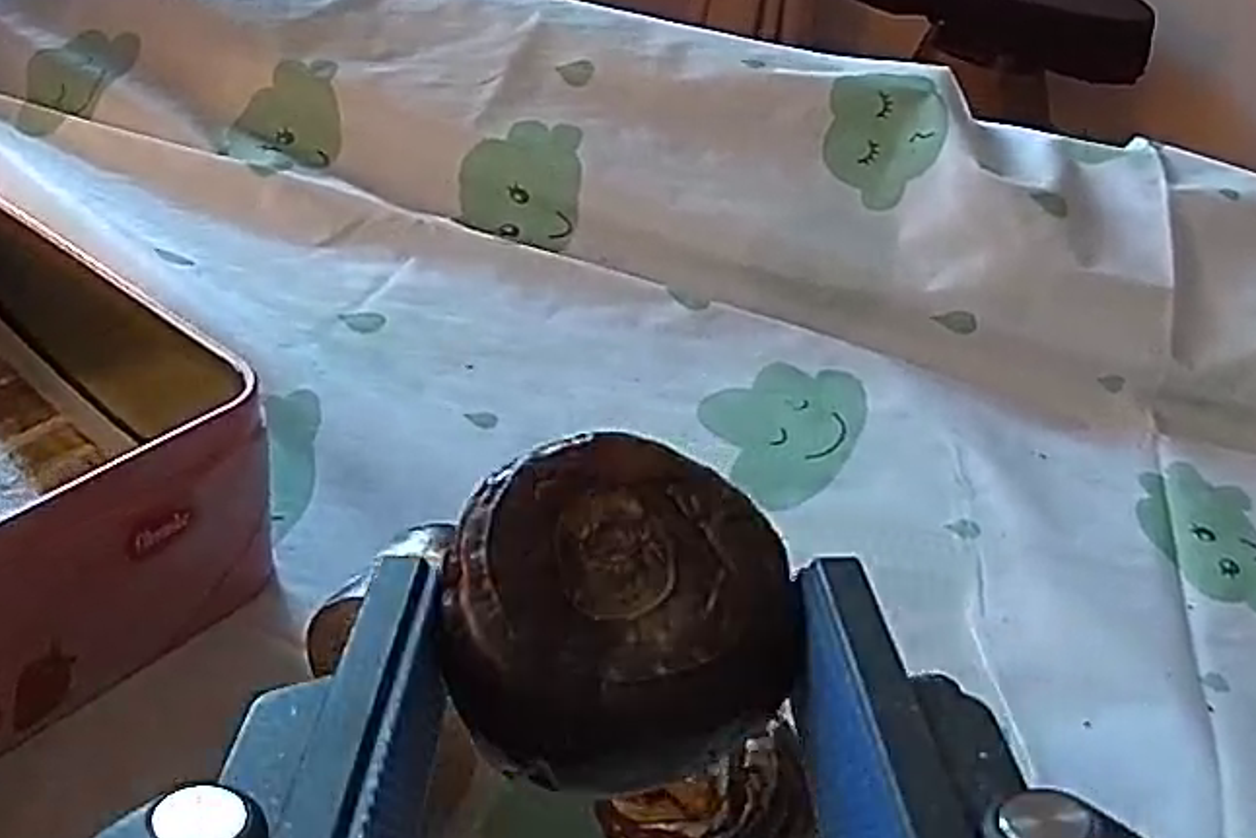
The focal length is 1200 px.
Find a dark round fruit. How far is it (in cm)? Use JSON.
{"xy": [621, 611], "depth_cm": 10.9}
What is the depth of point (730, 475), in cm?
30.1
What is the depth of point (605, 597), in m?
0.110
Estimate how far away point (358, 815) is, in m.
0.081
